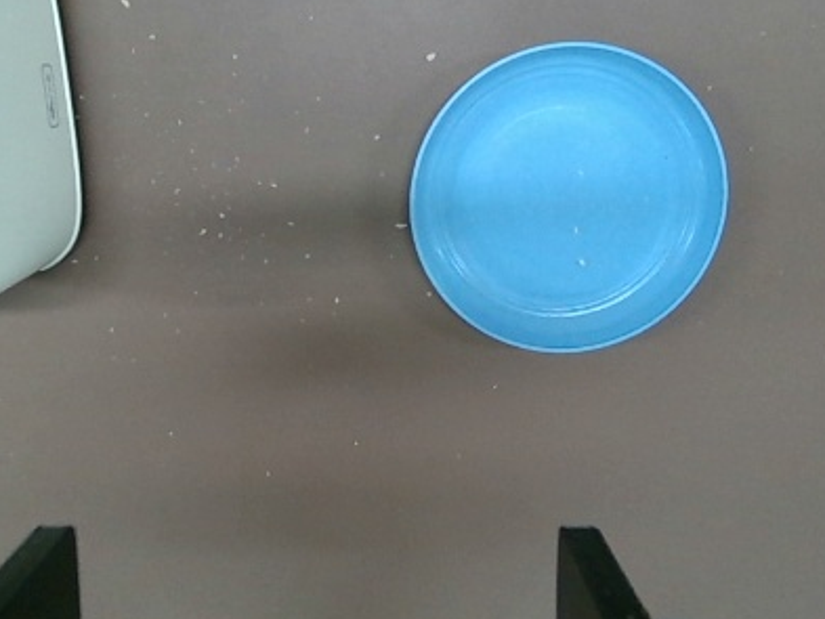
<question>To pick up the blue plate located at (567,179), how wide is it across (inches)? Return JSON.</question>
<answer>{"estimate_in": 7.8}</answer>
<question>Where along the depth axis is the blue plate located at (567,179), counting from the camera (inches)? Return JSON.</question>
<answer>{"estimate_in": 20.6}</answer>
